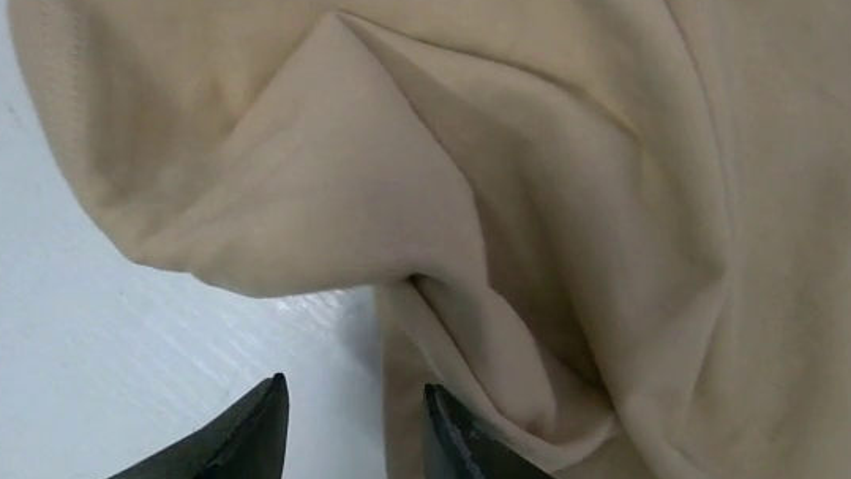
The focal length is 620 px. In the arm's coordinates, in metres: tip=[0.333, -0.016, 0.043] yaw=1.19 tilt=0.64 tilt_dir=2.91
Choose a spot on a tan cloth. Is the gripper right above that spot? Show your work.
Tan cloth: pixel (592, 158)
Where the gripper would land: (372, 353)
Error right in the image ≈ 0.055 m
Error up in the image ≈ 0.056 m
Image right, in the arm's axes = (cos(yaw), sin(yaw)) = (cos(1.19), sin(1.19)) = (0.372, 0.928)
Image up, in the arm's axes = (-sin(yaw), cos(yaw)) = (-0.928, 0.372)
Move = error right × image right + error up × image up = 0.055 × (0.372, 0.928) + 0.056 × (-0.928, 0.372) = (-0.032, 0.072) m
Goal = tip + move = (0.333, -0.016) + (-0.032, 0.072) = (0.301, 0.056) m
Distance to move = √((-0.032)² + 0.072²) = 0.079 m
Lined up (within 0.02 m)? 0.079 ≥ 0.02, so no
